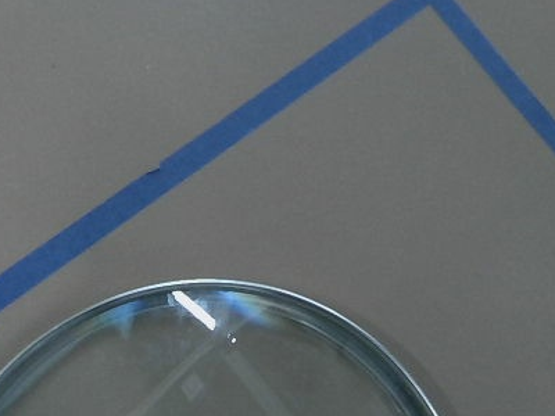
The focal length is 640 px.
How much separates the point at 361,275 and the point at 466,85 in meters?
0.089

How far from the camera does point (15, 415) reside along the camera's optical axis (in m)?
0.198

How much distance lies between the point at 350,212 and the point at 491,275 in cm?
5.8

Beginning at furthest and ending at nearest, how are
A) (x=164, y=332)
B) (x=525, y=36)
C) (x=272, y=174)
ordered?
(x=525, y=36), (x=272, y=174), (x=164, y=332)

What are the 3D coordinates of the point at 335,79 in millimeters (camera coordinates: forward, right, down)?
(249, 22, -49)

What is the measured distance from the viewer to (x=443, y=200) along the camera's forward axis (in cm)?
24.8

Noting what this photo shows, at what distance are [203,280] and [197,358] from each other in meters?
0.026

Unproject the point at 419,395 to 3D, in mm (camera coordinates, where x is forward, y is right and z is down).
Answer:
(227, 49, 65)

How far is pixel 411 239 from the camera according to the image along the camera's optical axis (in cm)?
24.2

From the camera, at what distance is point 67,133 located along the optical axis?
22.2 cm

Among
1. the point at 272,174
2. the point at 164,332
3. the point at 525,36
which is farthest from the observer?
the point at 525,36

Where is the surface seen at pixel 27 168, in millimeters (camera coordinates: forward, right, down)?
(217, -86, -14)

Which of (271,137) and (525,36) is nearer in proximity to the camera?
(271,137)

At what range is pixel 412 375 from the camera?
23.0cm

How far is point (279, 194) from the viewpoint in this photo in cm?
23.4

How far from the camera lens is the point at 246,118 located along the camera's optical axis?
23.8 centimetres

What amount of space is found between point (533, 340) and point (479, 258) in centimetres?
3.5

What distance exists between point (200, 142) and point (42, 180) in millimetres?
57

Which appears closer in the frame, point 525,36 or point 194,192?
point 194,192

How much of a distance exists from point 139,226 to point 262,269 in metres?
0.046

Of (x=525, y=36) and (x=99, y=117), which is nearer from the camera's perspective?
(x=99, y=117)

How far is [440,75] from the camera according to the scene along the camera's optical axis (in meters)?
0.259

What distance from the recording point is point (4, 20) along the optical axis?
226 mm
